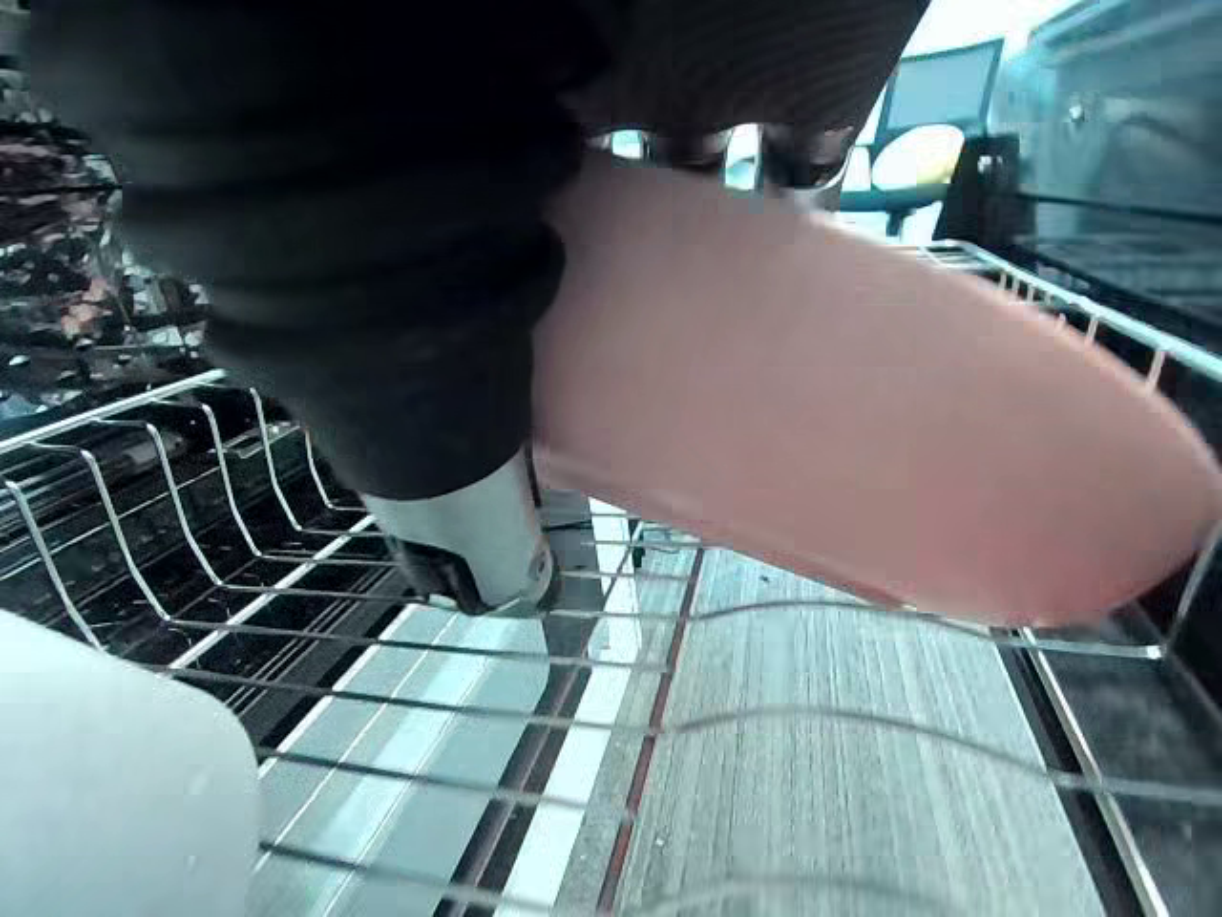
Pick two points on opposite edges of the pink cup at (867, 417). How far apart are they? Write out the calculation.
Actual span ≈ 4.3 cm
Opposite edges: (811, 576), (923, 261)
Span in the image = sqrt((923 - 811)^2 + (576 - 261)^2) = 334 px
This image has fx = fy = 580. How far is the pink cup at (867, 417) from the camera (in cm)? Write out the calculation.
Distance = focal length * actual span / span in the image = 580 * 4.3 / 334 = 7.5 cm
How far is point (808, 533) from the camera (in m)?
0.080
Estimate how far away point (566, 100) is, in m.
0.053
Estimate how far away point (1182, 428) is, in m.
0.062
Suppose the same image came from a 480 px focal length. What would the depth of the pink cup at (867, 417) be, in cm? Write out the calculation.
Distance = focal length * actual span / span in the image = 480 * 4.3 / 334 = 6.2 cm
